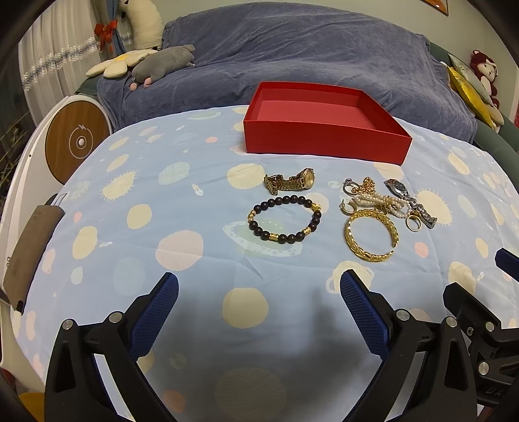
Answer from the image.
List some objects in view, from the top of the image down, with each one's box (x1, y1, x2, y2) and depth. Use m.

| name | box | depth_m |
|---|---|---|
| gray plush toy | [130, 44, 195, 91] | 0.757 |
| red box | [244, 82, 412, 165] | 0.345 |
| gold wristwatch | [264, 168, 315, 195] | 0.211 |
| pearl bracelet | [353, 192, 411, 219] | 0.187 |
| gold ring | [344, 209, 399, 262] | 0.161 |

